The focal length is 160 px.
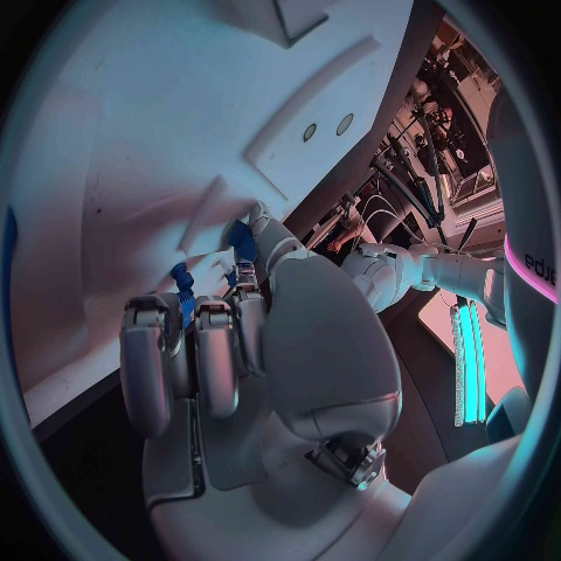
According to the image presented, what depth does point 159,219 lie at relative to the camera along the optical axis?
0.069m

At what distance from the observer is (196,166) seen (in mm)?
66

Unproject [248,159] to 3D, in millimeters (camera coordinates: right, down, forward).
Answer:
(-18, -63, 89)

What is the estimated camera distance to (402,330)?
72.04 inches

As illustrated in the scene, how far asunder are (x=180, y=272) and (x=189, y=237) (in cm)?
3.0

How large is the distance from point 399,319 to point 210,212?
2.830 m

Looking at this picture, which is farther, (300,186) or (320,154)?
(300,186)

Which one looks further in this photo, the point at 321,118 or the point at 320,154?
the point at 320,154

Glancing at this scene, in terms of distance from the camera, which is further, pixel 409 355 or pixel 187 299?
pixel 409 355

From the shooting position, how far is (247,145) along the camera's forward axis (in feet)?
0.262

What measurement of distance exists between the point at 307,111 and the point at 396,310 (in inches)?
117.73

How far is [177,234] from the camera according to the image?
0.291ft

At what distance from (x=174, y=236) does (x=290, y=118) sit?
0.092 meters

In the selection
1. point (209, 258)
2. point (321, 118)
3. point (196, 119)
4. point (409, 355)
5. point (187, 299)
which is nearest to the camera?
point (196, 119)

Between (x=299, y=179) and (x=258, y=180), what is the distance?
57 mm

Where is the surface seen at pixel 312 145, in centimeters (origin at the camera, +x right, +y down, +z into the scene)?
(3.1, -9.0, 11.0)

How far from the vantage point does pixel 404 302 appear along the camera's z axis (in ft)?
6.926

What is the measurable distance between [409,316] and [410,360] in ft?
2.197

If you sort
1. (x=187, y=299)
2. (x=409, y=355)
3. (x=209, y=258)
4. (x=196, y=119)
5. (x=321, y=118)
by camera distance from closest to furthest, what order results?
(x=196, y=119), (x=321, y=118), (x=187, y=299), (x=209, y=258), (x=409, y=355)

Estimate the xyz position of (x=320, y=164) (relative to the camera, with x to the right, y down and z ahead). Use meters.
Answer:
(0.052, -0.107, 0.157)

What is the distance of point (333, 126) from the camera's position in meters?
0.104

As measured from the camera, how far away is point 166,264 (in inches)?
3.93

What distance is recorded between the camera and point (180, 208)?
7.7 centimetres
